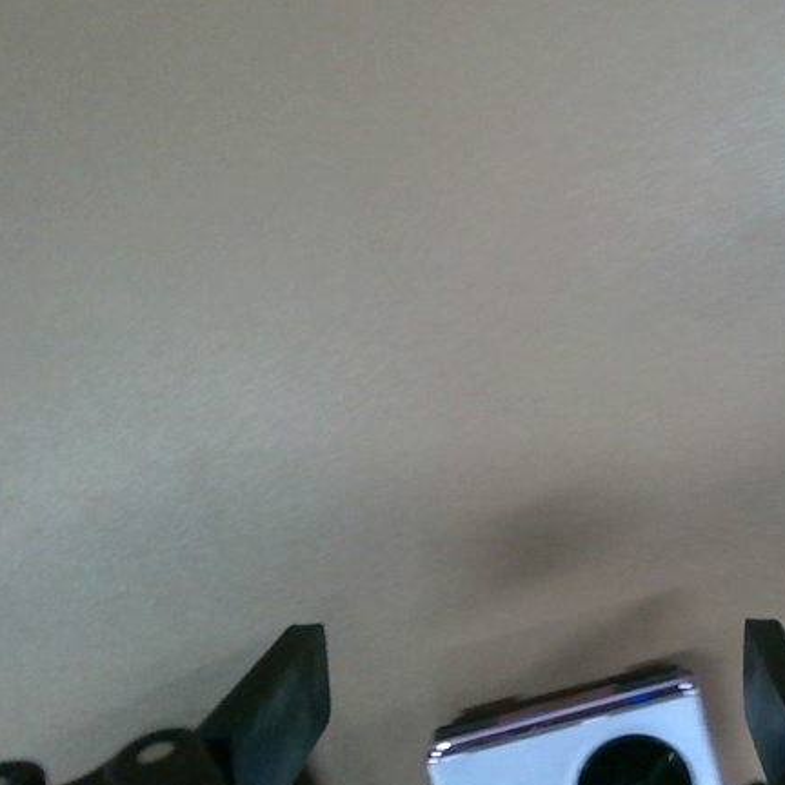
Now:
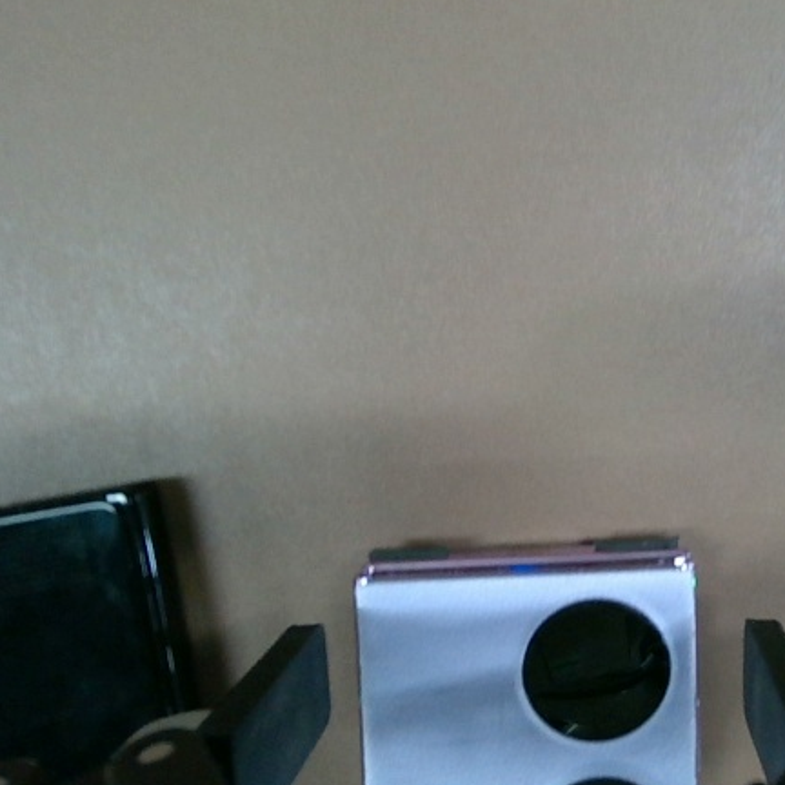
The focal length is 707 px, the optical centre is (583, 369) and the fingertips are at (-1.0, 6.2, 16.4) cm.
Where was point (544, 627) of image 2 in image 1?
[584, 768]
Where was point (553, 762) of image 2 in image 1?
out of view
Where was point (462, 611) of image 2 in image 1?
[516, 769]
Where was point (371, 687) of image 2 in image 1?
out of view
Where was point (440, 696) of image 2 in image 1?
out of view
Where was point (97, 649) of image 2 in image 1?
out of view
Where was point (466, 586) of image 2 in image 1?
[516, 747]
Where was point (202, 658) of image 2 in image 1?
out of view
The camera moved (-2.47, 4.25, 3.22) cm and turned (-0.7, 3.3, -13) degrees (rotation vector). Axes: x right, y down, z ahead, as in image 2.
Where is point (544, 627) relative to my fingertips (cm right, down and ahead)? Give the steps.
Same point in image 1: (584, 768)
Lens distortion: small
Corrected for the turn = (584, 768) rotated by (0.7, -3.3, 13) degrees = (455, 744)
Disparity in y = 744 − 627 = 117 px
Pixels from centre = 744 − 369 = 375 px
Depth = (focal length × move down − pixels from centre × move ahead) / disparity = (707 × 4.25 − 375 × 3.22) / 117 = (3004.75 − 1207.5) / 117 = 1797.25 / 117 = 15.4 cm
Right of the camera = (x − centre x) × depth / focal length = (544 − 583) × 15.4 / 707 = -0.8 cm
Down from the camera = (y − centre y) × depth / focal length = (627 − 369) × 15.4 / 707 = 5.6 cm
From the fingertips = (right, down, depth) − fingertips = (-0.8, 5.6, 15.4) − (-1.0, 6.2, 16.4) = (0.2, -0.6, -1.0) cm
Between the fingers? yes
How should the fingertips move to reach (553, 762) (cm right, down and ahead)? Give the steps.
Same point in image 1: out of view, so can't triangulate
Depth by eye ≈ 15.2 cm
Right of the camera = (x − centre x) × depth / focal length = (553 − 583) × 15.2 / 707 = -0.6 cm
Down from the camera = (y − centre y) × depth / focal length = (762 − 369) × 15.2 / 707 = 8.4 cm
From the fingertips = (right, down, depth) − fingertips = (-0.6, 8.4, 15.2) − (-1.0, 6.2, 16.4) = (0.4, 2.2, -1.2) cm
Between the fingers? no
